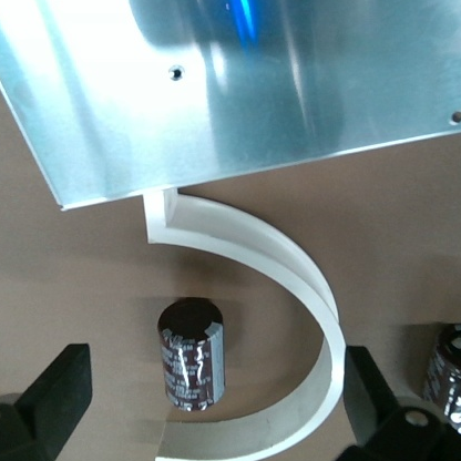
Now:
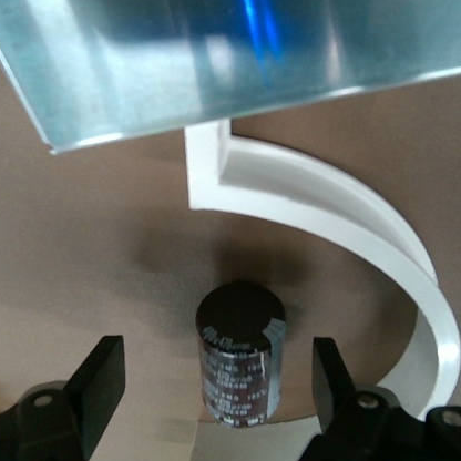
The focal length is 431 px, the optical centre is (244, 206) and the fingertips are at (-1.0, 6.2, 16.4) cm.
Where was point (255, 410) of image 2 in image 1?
[203, 395]
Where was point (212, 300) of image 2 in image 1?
[169, 311]
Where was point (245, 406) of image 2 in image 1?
[195, 390]
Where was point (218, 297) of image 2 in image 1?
[174, 309]
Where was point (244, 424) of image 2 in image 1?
[195, 407]
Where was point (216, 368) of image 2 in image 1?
[172, 360]
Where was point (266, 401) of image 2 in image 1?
[211, 387]
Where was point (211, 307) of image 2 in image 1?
[168, 316]
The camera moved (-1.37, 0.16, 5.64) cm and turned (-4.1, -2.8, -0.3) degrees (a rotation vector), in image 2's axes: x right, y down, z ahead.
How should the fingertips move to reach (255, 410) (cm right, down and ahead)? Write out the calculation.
Same point in image 1: (203, 395)
Lens distortion: small
Corrected for the turn = (203, 395) rotated by (4.1, 2.8, 0.3) degrees = (224, 359)
Disparity in y = 359 - 410 = -51 px
Pixels from centre = 359 - 206 = 153 px
Depth = (focal length × move down - pixels from centre × move ahead) / disparity = (431 × 0.16 - 153 × 5.64) / (-51) = (68.96 - 862.92) / (-51) = -793.96 / (-51) = 15.6 cm
Right of the camera = (x - centre x) × depth / focal length = (255 - 244) × 15.6 / 431 = 0.4 cm
Down from the camera = (y - centre y) × depth / focal length = (410 - 206) × 15.6 / 431 = 7.4 cm
From the fingertips = (right, down, depth) - fingertips = (0.4, 7.4, 15.6) - (-1.0, 6.2, 16.4) = (1.4, 1.2, -0.8) cm
If I closed now, would that point be between the fingertips? maybe
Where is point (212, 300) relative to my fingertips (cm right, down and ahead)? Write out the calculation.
Same point in image 1: (169, 311)
Lens distortion: small
Corrected for the turn = (169, 311) rotated by (4.1, 2.8, 0.3) degrees = (191, 278)
Disparity in y = 278 - 300 = -22 px
Pixels from centre = 278 - 206 = 72 px
Depth = (focal length × move down - pixels from centre × move ahead) / disparity = (431 × 0.16 - 72 × 5.64) / (-22) = (68.96 - 406.08) / (-22) = -337.12 / (-22) = 15.3 cm
Right of the camera = (x - centre x) × depth / focal length = (212 - 244) × 15.3 / 431 = -1.1 cm
Down from the camera = (y - centre y) × depth / focal length = (300 - 206) × 15.3 / 431 = 3.3 cm
From the fingertips = (right, down, depth) - fingertips = (-1.1, 3.3, 15.3) - (-1.0, 6.2, 16.4) = (-0.1, -2.9, -1.1) cm
If I closed now, would that point be between the fingertips? no
